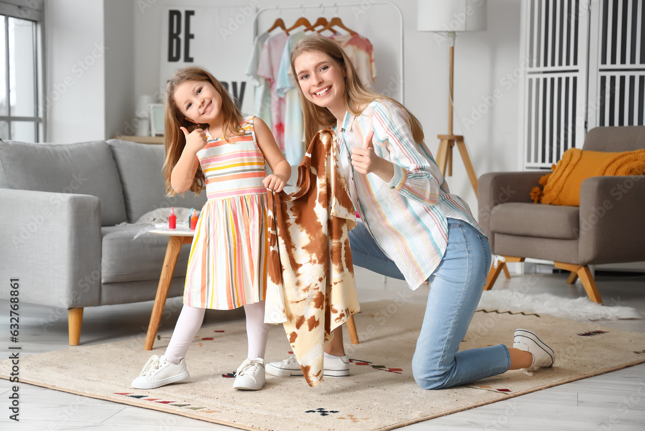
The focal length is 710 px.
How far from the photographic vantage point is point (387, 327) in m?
2.81

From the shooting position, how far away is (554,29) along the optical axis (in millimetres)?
4461

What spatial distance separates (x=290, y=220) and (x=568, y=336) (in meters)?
1.35

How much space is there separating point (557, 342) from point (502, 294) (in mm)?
892

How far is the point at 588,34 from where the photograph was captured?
4.32 m

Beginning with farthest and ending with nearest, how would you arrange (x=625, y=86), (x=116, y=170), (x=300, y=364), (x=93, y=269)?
(x=625, y=86) → (x=116, y=170) → (x=93, y=269) → (x=300, y=364)

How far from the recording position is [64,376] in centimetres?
209

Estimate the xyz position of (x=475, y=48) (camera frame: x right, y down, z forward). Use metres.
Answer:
(1.06, -1.16, 4.88)

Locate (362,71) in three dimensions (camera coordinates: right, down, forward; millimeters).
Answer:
(267, -953, 4676)

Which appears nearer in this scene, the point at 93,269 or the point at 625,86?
the point at 93,269

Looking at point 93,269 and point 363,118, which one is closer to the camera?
point 363,118

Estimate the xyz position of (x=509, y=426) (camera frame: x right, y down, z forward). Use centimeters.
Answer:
(45, 51, 171)

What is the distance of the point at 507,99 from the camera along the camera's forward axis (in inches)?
191

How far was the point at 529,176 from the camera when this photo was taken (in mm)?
3854

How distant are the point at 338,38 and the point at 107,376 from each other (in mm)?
3167

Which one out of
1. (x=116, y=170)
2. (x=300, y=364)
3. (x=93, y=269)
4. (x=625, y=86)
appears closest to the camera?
(x=300, y=364)

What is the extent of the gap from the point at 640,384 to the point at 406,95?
3297 mm

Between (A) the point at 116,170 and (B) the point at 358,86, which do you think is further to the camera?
(A) the point at 116,170

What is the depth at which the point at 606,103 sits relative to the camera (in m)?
4.34

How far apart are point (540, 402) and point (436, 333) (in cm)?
34

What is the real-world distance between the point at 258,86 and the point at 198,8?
2.81ft

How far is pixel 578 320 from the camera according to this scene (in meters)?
3.00

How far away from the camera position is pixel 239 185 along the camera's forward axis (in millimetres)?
2031
